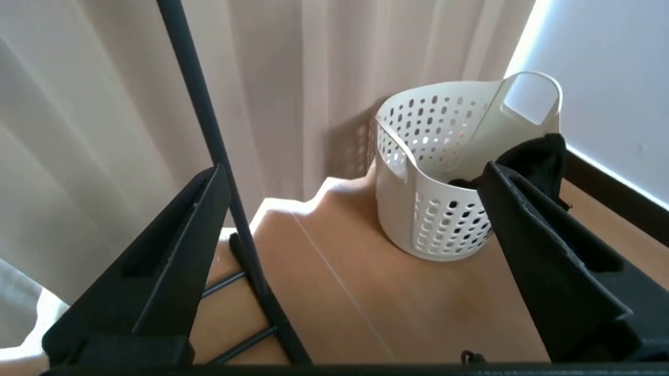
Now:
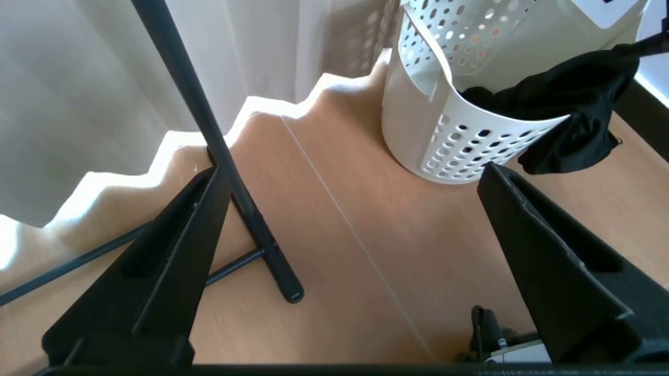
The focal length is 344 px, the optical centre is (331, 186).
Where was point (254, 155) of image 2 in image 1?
[270, 246]
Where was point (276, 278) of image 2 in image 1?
[287, 353]
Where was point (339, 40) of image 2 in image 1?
[337, 150]
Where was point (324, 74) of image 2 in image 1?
[327, 178]
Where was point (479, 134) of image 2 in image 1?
[449, 205]
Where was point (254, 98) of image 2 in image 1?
[270, 199]
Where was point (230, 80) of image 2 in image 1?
[251, 184]
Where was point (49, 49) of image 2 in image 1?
[126, 161]
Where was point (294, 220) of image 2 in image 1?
[304, 301]
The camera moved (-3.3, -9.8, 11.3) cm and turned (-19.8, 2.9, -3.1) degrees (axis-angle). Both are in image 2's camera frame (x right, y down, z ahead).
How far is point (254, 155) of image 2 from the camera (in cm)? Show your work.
Match in image 1: (270, 246)
Lens distortion: small
With the camera's turn undone = (270, 246) rotated by (19.8, -2.9, 3.1) degrees = (252, 122)
Shift in y = 122 - 155 = -33 px
Pixels from centre = 122 - 186 = -64 px
Depth = (focal length * move down - pixels from centre * move ahead) / shift = (344 * (-9.8) - (-64) * 11.3) / (-33) = (-3371.2 - (-723.2)) / (-33) = -2648 / (-33) = 80.2 cm
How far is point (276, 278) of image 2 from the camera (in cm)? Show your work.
Match in image 1: (287, 353)
Lens distortion: small
With the camera's turn undone = (287, 353) rotated by (19.8, -2.9, 3.1) degrees = (269, 221)
Shift in y = 221 - 278 = -57 px
Pixels from centre = 221 - 186 = 35 px
Depth = (focal length * move down - pixels from centre * move ahead) / shift = (344 * (-9.8) - 35 * 11.3) / (-57) = (-3371.2 - 395.5) / (-57) = -3766.7 / (-57) = 66.1 cm
